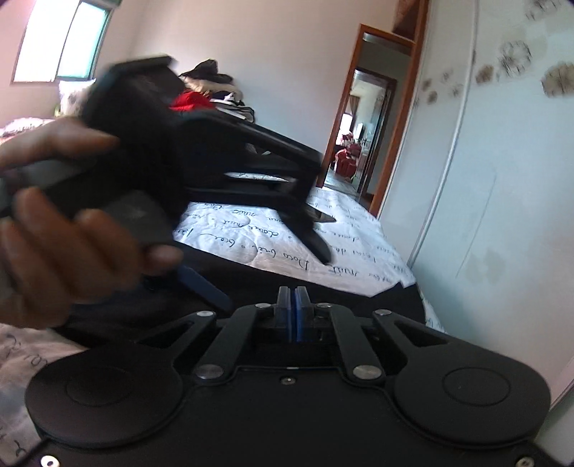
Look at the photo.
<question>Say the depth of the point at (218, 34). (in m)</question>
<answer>I'd say 2.24 metres.</answer>
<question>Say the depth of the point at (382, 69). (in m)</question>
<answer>I'd say 3.44 metres.</answer>
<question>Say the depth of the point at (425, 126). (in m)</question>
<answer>I'd say 1.10 metres.</answer>
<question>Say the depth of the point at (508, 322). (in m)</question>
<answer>I'd say 0.37 metres.</answer>
